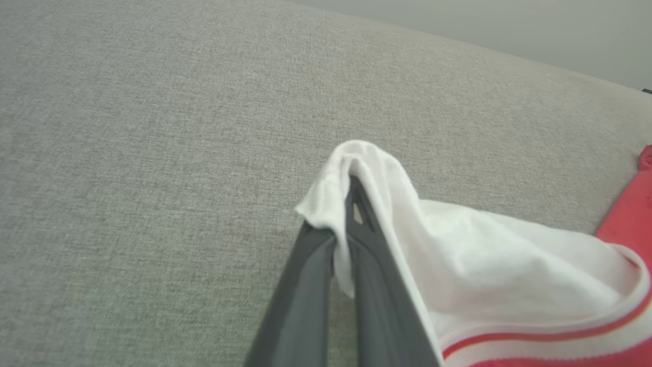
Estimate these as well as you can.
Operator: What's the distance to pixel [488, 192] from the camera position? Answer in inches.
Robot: About 7.4 in.
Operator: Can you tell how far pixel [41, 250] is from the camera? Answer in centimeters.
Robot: About 11.9 cm.
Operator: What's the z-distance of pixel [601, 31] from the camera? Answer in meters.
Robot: About 0.565 m.
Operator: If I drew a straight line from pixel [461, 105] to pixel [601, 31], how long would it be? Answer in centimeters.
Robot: About 59.6 cm.
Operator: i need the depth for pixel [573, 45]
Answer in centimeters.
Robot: About 59.0 cm.
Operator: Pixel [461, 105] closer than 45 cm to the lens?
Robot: Yes.
